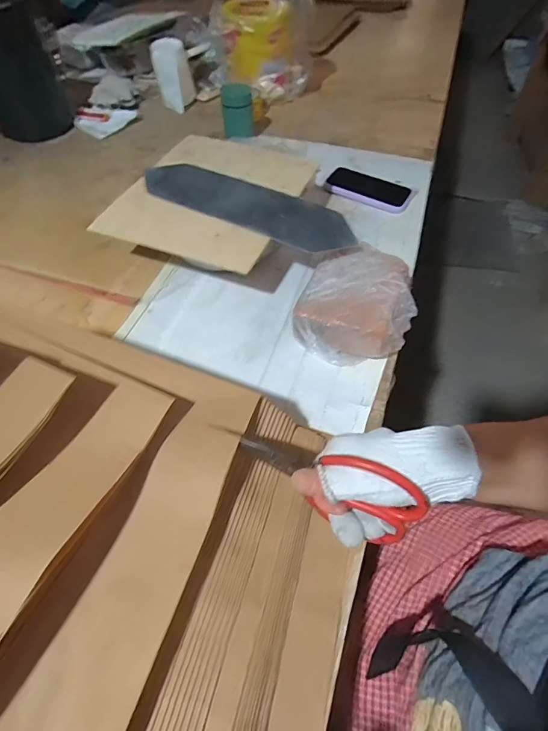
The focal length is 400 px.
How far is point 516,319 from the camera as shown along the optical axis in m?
1.39

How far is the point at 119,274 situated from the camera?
0.60 m

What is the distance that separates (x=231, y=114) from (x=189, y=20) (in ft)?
1.88

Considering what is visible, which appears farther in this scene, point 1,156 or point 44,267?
point 1,156

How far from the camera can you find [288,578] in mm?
338

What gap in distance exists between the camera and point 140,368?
36.9cm

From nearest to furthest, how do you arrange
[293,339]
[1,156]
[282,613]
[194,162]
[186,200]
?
[282,613] < [293,339] < [186,200] < [194,162] < [1,156]

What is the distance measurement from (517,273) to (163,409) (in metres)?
1.73

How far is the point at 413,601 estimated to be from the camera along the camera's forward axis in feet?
1.35

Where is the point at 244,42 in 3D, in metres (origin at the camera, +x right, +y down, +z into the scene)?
(-0.067, -0.728, 0.904)

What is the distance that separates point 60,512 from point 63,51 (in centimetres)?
133.2

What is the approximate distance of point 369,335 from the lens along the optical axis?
46.0cm

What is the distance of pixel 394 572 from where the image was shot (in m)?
0.44

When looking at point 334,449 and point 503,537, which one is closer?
point 334,449

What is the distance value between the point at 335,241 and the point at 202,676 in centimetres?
46.8

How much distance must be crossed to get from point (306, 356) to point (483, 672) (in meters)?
0.34

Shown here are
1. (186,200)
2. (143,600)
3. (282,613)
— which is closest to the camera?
(143,600)

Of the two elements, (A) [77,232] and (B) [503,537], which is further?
(A) [77,232]

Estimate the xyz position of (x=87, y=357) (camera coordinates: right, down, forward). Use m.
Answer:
(-0.168, -0.007, 0.360)

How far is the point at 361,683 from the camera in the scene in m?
0.40

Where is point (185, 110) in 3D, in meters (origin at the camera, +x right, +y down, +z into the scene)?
(-0.213, -0.611, 0.961)

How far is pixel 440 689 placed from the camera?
307 millimetres

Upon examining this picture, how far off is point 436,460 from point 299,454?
14.1 cm
